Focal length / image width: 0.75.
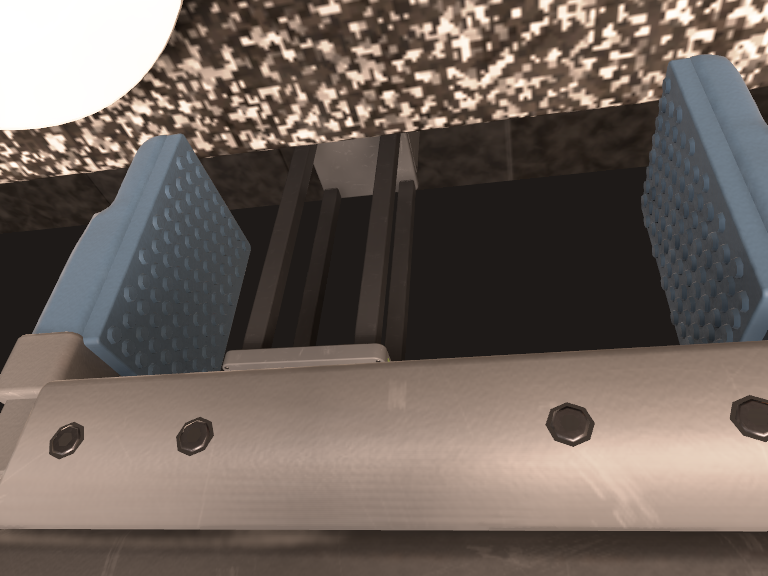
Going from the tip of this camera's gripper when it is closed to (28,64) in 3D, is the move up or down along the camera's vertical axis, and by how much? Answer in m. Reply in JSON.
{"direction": "up", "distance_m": 0.076}

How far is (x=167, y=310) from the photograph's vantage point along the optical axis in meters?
0.111

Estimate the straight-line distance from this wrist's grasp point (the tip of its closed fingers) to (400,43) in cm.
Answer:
15.7

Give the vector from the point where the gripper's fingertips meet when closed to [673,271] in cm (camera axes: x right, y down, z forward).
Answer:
(4.7, 2.3, -1.7)

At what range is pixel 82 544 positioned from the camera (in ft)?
0.211

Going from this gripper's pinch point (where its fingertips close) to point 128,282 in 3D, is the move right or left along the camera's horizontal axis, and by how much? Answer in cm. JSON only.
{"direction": "left", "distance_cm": 5.2}

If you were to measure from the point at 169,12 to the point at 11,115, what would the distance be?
0.111 metres

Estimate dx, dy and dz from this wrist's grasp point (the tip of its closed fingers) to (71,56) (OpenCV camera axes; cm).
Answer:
(-14.8, -7.8, 13.3)

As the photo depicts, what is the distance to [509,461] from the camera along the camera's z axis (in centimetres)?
6.0

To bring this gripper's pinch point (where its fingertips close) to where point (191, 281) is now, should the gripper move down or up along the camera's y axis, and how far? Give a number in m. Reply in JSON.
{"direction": "down", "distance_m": 0.025}

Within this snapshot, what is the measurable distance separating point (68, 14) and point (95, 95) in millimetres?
38

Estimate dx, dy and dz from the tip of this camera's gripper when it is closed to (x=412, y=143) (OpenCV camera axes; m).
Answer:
(0.041, -0.222, 0.872)

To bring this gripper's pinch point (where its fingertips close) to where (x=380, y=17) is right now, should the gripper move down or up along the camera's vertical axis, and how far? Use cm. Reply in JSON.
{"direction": "up", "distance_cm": 9.1}

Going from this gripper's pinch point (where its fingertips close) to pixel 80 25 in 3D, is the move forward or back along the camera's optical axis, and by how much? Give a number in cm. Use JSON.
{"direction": "forward", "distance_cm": 12.1}

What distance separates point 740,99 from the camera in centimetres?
9.4

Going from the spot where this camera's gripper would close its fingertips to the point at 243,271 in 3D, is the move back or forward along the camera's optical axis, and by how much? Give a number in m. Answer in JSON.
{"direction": "forward", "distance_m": 0.018}

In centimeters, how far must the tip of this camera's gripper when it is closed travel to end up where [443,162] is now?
147.3

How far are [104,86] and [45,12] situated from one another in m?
0.036

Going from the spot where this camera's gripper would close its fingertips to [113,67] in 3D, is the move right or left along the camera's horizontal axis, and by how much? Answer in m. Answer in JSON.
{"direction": "left", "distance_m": 0.130}

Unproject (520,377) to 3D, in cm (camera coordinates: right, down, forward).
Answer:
(1.5, 1.0, 6.6)
